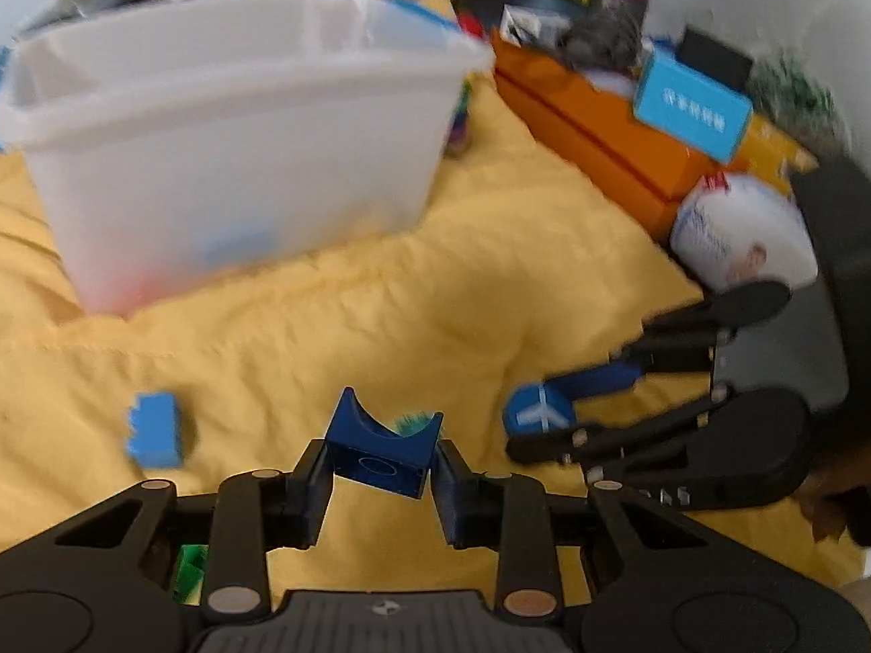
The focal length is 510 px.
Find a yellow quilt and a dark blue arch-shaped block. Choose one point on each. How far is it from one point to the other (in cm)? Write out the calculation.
Yellow quilt: at (314, 332), depth ≈ 25.8 cm
Dark blue arch-shaped block: at (382, 453), depth ≈ 12.9 cm
Offset across the image ≈ 4.7 cm
Depth offset = 25.8 − 12.9 = 12.9 cm
Total distance = √(offset across the image² + depth offset²) = √(4.7² + 12.9²) = 13.7 cm
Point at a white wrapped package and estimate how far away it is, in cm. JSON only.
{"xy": [743, 238], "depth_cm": 31.8}
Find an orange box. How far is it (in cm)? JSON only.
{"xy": [595, 131], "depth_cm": 40.8}
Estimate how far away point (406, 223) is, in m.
0.328
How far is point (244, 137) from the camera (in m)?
0.211
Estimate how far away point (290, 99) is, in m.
0.206
